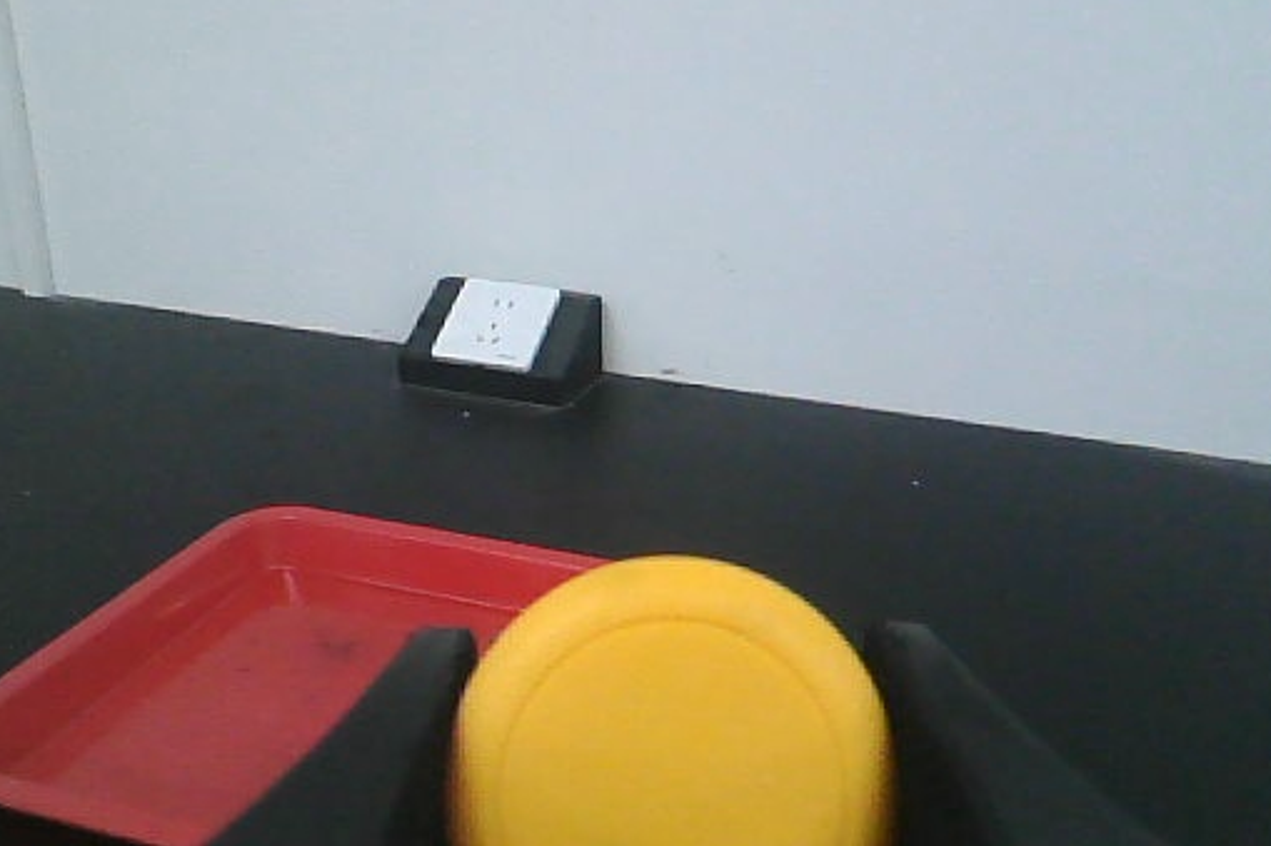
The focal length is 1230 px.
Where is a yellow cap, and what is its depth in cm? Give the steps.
Position in the image: (672, 754)
Edge pixels: (453, 799), (890, 799)
Apparent size = 890 - 453 = 437 px
Real size: about 3.6 cm
Distance from the camera = focal length * real size / apparent size = 1230 * 3.6 / 437 = 10.1 cm
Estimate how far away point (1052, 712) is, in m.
0.63
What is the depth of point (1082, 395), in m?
0.94
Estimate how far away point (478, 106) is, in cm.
100.8
